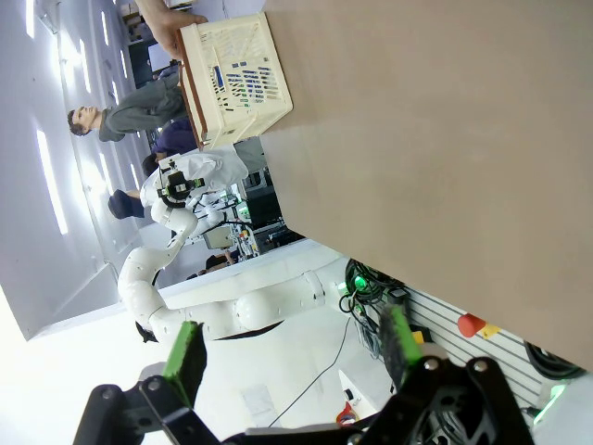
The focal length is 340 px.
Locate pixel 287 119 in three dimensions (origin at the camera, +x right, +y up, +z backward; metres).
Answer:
(-0.020, 0.263, -0.767)

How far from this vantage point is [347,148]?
537mm

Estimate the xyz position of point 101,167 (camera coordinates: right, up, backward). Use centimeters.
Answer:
(-288.4, 91.1, -429.3)

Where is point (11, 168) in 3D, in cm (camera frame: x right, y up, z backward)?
(-229.7, 48.9, -194.5)

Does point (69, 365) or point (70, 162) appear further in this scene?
point (70, 162)

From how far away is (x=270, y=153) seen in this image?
1024 millimetres

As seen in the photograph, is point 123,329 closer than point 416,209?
No

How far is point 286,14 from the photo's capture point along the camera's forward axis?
55.6 centimetres

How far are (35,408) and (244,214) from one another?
2312 millimetres

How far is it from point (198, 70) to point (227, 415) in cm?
147.2

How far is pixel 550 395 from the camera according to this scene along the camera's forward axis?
1.128ft

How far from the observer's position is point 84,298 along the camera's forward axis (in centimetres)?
278.4

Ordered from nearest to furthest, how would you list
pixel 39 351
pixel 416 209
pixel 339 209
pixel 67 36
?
1. pixel 416 209
2. pixel 339 209
3. pixel 39 351
4. pixel 67 36

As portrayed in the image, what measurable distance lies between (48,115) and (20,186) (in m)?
1.254

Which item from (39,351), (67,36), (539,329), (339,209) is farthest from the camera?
(67,36)

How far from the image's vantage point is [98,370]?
1565mm

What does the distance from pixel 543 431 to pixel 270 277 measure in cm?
176.0

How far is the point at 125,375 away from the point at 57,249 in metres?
1.658

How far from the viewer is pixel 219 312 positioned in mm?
933

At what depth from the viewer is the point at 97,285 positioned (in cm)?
320.1

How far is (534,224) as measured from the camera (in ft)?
0.787

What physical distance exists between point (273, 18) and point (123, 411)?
74.2 cm
